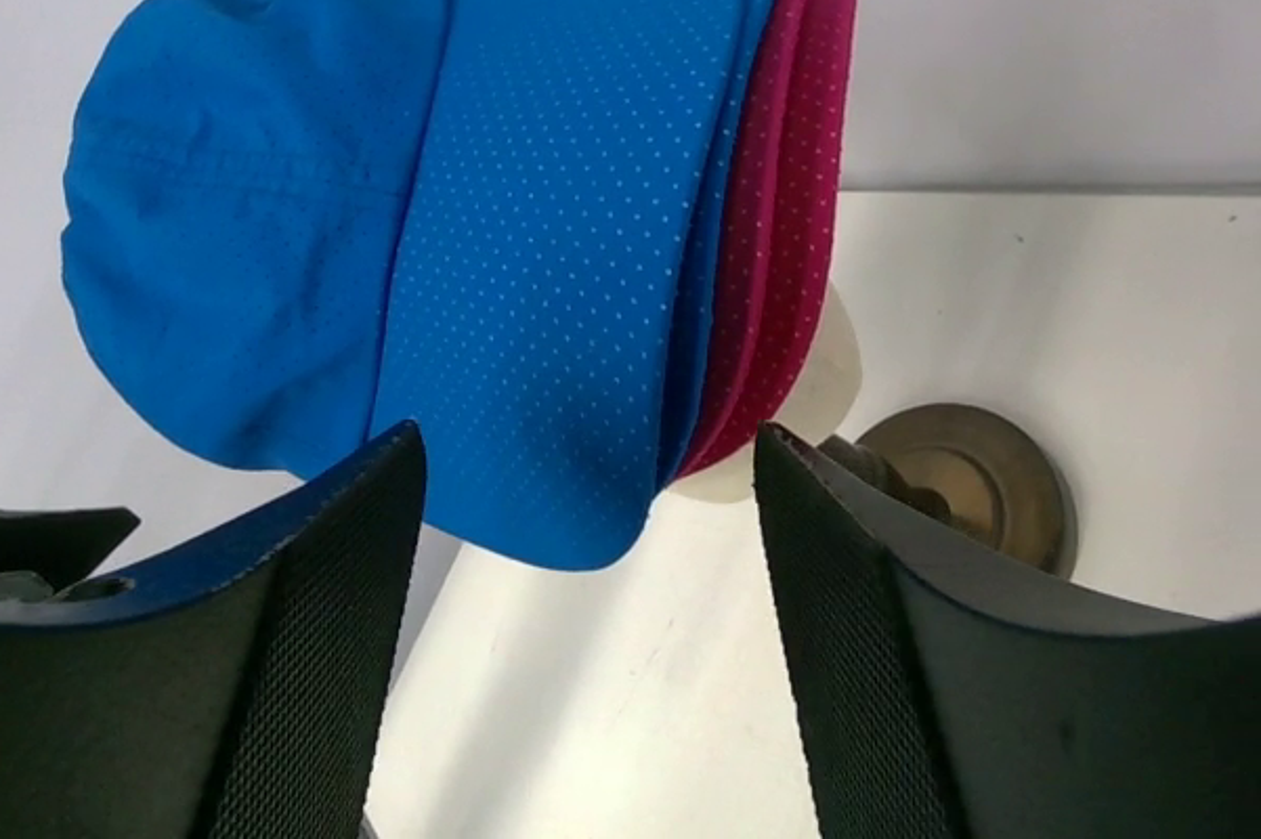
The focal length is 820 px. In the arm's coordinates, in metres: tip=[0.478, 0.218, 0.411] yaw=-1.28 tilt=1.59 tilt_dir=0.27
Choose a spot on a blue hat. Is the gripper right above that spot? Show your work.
Blue hat: at (376, 198)
Where the gripper would land: (1214, 783)
Offset right in the image ≈ -0.040 m
Offset up in the image ≈ 0.072 m
Image right, in the arm's axes = (cos(yaw), sin(yaw)) = (cos(-1.28), sin(-1.28)) = (0.287, -0.958)
Image up, in the arm's axes = (-sin(yaw), cos(yaw)) = (0.958, 0.287)
Move = offset right × image right + offset up × image up = -0.040 × (0.287, -0.958) + 0.072 × (0.958, 0.287) = (0.057, 0.059) m
Target = tip + move = (0.478, 0.218) + (0.057, 0.059) = (0.535, 0.277) m
Length of the move = √(0.057² + 0.059²) = 0.082 m
Lined up (within 0.02 m)? 0.082 ≥ 0.02, so no
